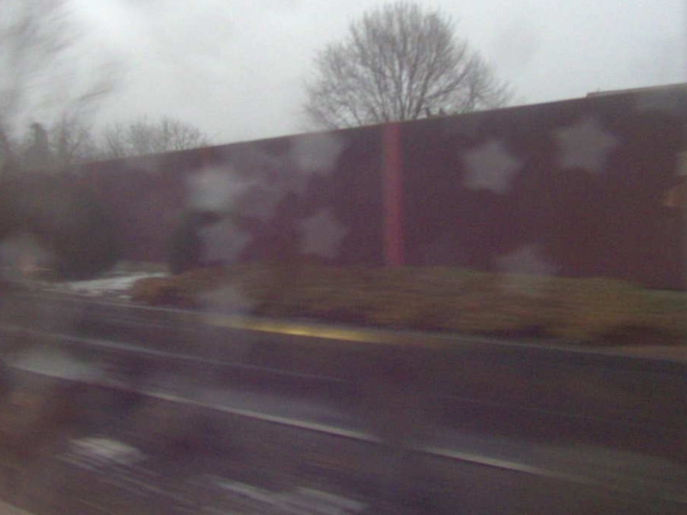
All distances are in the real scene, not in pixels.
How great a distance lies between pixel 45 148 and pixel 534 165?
324 inches

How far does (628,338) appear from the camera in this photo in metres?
8.32

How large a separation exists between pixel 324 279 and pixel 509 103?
3944 millimetres

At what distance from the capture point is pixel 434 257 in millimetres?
13125

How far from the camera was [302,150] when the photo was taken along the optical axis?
15.2 m

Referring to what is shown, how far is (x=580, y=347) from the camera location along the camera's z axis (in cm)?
859

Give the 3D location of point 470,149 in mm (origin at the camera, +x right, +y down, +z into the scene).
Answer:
(2048, -1741, 12491)

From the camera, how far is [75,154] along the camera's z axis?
17.2 feet

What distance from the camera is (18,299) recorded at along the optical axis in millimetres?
5686

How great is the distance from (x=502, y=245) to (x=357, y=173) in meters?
3.35

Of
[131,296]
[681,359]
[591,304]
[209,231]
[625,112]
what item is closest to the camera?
[681,359]

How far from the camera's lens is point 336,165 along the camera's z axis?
575 inches

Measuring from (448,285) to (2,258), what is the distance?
6167 mm

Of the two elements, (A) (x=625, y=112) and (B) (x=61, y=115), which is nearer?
(B) (x=61, y=115)

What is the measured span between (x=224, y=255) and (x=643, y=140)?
26.1ft

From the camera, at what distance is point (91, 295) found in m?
5.60

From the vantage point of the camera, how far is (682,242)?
33.7 feet

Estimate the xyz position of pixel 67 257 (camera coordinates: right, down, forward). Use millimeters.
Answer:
(-2060, 8, 5433)

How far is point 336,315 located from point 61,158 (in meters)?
5.84

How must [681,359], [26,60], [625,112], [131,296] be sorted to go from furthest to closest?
[131,296] → [625,112] → [681,359] → [26,60]

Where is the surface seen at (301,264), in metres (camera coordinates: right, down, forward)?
(-0.75, 0.12, 13.07)

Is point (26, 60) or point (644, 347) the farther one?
point (644, 347)

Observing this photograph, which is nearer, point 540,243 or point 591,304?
point 591,304
